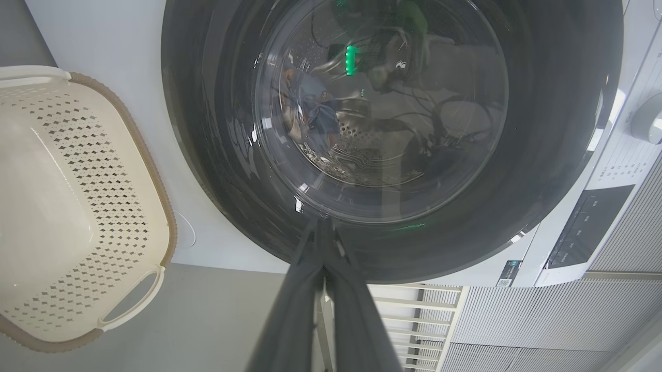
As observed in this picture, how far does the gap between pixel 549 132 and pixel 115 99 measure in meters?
0.518

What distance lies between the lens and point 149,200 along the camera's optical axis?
391mm

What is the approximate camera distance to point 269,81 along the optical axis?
0.308 m

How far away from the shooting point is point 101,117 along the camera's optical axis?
1.069 ft

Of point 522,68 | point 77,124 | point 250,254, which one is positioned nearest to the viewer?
point 522,68

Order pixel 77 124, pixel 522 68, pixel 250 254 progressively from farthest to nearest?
1. pixel 250 254
2. pixel 77 124
3. pixel 522 68

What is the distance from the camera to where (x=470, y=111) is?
28.9cm

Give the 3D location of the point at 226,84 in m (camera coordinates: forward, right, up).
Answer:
(0.287, -0.120, 0.111)

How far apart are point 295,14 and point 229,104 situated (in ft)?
0.416

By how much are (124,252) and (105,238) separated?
4.5 cm

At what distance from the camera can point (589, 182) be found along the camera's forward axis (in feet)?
0.920

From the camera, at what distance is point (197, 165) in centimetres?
33.1

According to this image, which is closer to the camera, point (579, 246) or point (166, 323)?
point (579, 246)

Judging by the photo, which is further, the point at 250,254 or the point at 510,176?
the point at 250,254

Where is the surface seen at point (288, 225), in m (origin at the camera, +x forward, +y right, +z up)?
(0.365, -0.061, -0.064)

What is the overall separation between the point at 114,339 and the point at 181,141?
1.319 ft

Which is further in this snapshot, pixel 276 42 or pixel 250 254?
pixel 250 254

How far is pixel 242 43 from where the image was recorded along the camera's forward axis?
0.267 meters

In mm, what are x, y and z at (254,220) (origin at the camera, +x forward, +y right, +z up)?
(359, -109, -58)

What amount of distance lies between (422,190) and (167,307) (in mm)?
598

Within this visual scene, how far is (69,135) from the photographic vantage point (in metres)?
0.343

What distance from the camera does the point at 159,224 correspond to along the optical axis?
0.402 metres

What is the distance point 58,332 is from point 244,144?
0.309 meters
